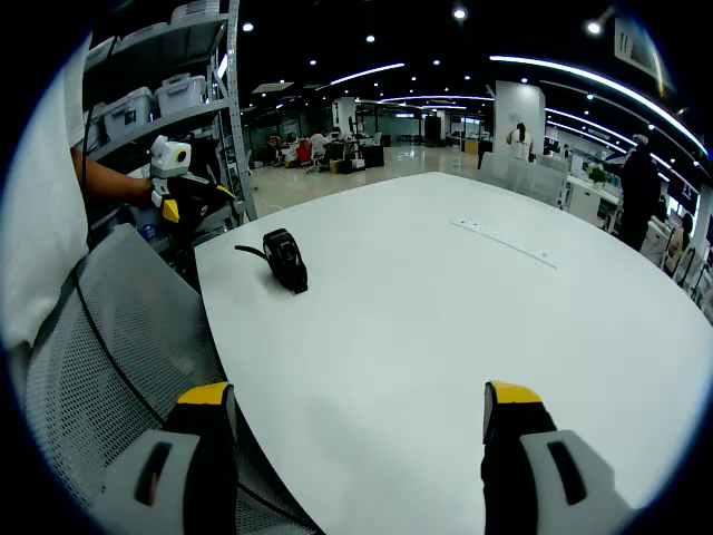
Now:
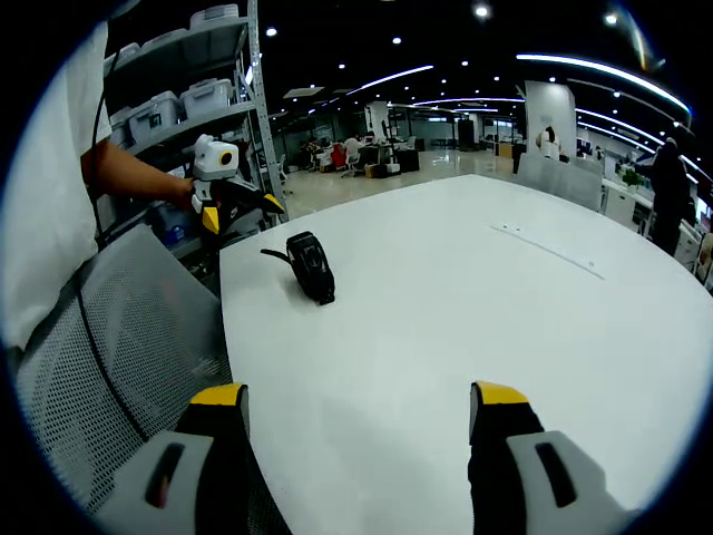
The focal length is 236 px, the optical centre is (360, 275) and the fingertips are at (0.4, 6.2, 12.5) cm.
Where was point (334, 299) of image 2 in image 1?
[308, 289]
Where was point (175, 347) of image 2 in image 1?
[163, 340]
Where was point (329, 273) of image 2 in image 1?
[302, 266]
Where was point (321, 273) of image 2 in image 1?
[295, 266]
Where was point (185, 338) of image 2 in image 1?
[172, 331]
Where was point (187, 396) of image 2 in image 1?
[178, 390]
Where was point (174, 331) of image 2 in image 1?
[161, 325]
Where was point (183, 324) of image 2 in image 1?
[169, 319]
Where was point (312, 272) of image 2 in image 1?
[287, 265]
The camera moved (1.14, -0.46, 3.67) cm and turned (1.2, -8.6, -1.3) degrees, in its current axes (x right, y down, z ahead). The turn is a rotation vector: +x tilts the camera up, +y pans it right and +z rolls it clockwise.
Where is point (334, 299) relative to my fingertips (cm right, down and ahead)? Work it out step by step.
In image 1: (308, 289)
Lens distortion: too large to triangulate
Depth by eye ≈ 33.5 cm
Right of the camera = (x − centre x) × depth / focal length = (334 − 360) × 33.5 / 236 = -3.7 cm
Down from the camera = (y − centre y) × depth / focal length = (299 − 275) × 33.5 / 236 = 3.4 cm
Offset = (right, down, depth) − fingertips = (-3.7, 3.4, 33.5) − (0.4, 6.2, 12.5) = (-4.1, -2.8, 21.0) cm
Between the fingers? no
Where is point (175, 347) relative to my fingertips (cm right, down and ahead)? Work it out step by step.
In image 1: (163, 340)
Lens distortion: too large to triangulate
Depth by eye ≈ 20.6 cm
Right of the camera ≈ -21.8 cm
Down from the camera ≈ 8.5 cm
Offset = (right, down, depth) − fingertips = (-21.8, 8.5, 20.6) − (0.4, 6.2, 12.5) = (-22.2, 2.3, 8.1) cm
Between the fingers? no
